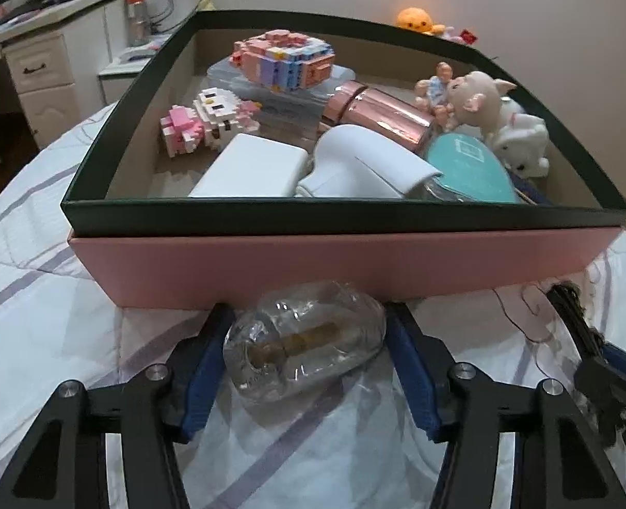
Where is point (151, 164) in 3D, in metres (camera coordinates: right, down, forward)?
(-0.082, -0.044, 0.142)

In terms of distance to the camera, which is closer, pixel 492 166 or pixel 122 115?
pixel 122 115

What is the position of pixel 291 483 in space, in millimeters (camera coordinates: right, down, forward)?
(-7, 77, 86)

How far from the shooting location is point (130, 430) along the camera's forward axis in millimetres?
56

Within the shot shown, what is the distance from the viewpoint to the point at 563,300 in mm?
114

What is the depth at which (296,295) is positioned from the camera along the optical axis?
0.341 feet

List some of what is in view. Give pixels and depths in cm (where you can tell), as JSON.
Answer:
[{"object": "teal case", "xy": [467, 166], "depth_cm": 13.5}, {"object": "white desk", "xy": [31, 42]}, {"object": "white block", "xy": [253, 166], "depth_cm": 13.2}, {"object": "clear bottle", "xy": [305, 343]}, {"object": "rose-gold cylinder", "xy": [379, 108], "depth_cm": 14.2}, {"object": "box", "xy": [345, 267], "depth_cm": 10.2}]

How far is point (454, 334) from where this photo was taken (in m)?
0.128

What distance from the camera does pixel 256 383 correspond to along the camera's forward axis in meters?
0.094

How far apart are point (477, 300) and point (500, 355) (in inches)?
1.19

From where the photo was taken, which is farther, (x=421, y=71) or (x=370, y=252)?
(x=421, y=71)

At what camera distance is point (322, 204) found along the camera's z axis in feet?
0.268

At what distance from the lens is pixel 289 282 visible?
4.15 inches

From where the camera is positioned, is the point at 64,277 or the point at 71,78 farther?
the point at 71,78

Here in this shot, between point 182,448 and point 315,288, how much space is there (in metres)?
0.073

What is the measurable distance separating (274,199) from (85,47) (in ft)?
3.683

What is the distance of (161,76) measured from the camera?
145 mm

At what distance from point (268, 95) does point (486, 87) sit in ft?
0.469
